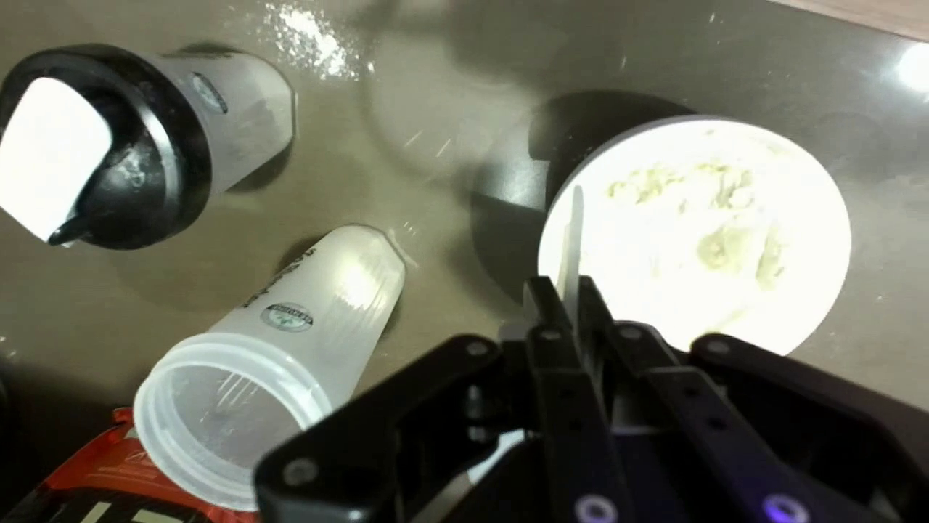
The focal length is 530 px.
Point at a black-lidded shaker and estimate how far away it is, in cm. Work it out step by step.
Pixel: (148, 149)
Opposite edges: (148, 55), (148, 245)
Size in the image = 245 − 55 = 190 px
Physical size ≈ 8.8 cm
Distance from the camera = focal length × physical size ÷ size in the image = 530 × 8.8 ÷ 190 = 24.5 cm
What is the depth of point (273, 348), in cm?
24.1
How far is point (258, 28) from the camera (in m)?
0.347
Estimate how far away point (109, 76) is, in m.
0.222
